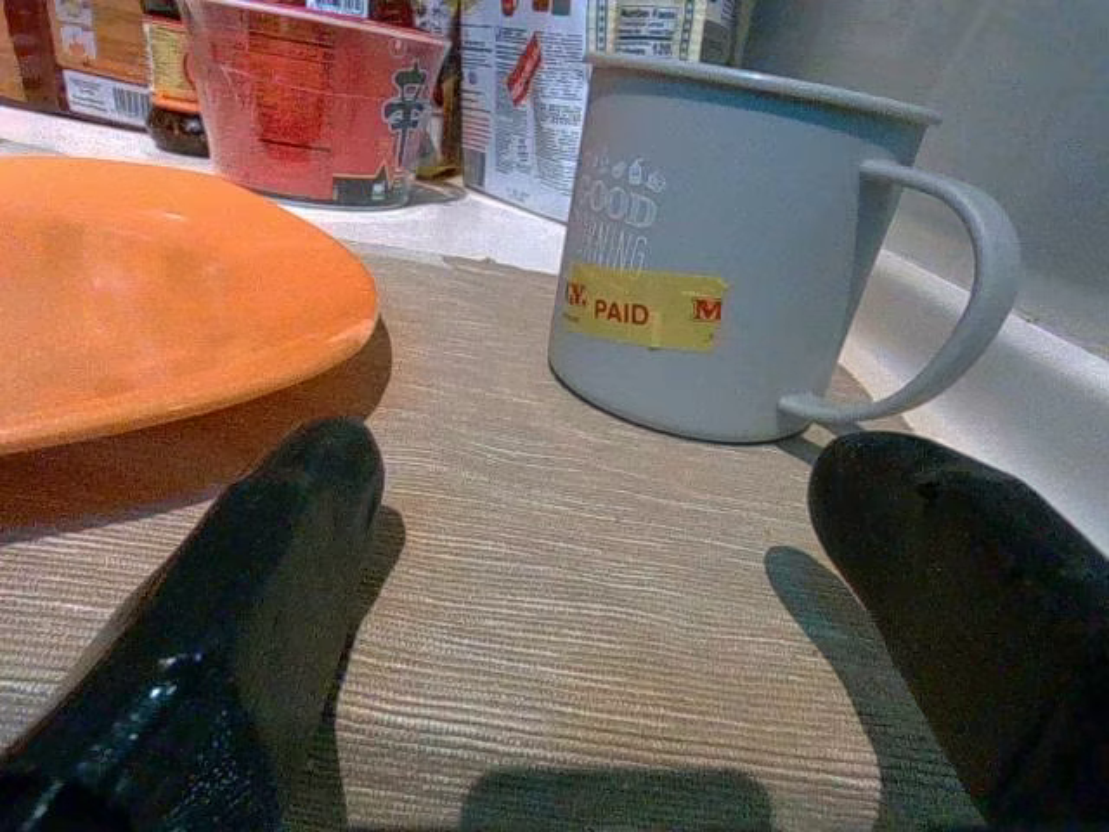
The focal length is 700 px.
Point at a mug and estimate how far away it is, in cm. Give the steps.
Position in the image: (737, 191)
Opposite edges: (567, 233), (1014, 294)
Apparent size = √((1014 - 567)² + (294 - 233)²) = 451 px
Physical size ≈ 9.1 cm
Distance from the camera = focal length × physical size / apparent size = 700 × 9.1 / 451 = 14.1 cm
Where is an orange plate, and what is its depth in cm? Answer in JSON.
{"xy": [220, 276], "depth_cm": 19.3}
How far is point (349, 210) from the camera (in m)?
0.325
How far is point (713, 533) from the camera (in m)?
0.127
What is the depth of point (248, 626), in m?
0.061
